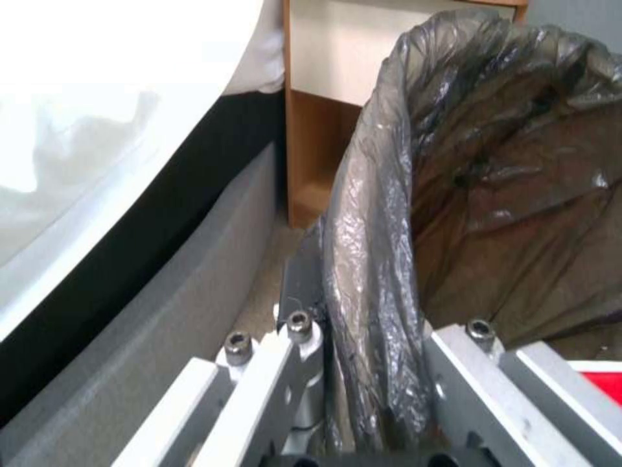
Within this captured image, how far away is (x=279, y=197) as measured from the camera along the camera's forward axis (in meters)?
0.84

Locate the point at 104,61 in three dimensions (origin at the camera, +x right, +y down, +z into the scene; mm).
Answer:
(-161, -102, 246)

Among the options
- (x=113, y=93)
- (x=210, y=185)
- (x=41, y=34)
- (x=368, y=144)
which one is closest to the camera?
(x=368, y=144)

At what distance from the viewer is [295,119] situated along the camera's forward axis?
0.71 metres

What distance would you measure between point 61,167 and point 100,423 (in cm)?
24.1

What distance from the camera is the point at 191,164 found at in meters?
0.49

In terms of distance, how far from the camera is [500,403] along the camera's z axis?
0.07m

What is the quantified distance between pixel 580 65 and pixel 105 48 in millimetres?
314

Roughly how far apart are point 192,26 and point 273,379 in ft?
0.96

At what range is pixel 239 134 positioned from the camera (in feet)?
1.96

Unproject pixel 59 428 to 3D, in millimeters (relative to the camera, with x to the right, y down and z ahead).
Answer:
(-260, 149, 326)

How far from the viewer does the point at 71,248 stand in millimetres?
262

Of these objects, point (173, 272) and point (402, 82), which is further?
point (173, 272)

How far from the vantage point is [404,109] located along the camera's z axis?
131mm

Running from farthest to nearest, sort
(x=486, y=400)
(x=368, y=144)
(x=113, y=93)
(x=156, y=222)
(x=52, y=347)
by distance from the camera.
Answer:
1. (x=156, y=222)
2. (x=52, y=347)
3. (x=113, y=93)
4. (x=368, y=144)
5. (x=486, y=400)

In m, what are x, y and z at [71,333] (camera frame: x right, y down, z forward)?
(-0.278, 0.085, 0.366)

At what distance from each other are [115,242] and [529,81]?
16.95 inches

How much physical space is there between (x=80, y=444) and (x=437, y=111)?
1.393ft

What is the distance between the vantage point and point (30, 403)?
1.061 feet

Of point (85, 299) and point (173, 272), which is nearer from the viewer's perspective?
point (85, 299)

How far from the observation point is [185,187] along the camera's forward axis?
19.37 inches

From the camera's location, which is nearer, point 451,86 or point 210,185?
point 451,86

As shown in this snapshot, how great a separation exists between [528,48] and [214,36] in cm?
26.7
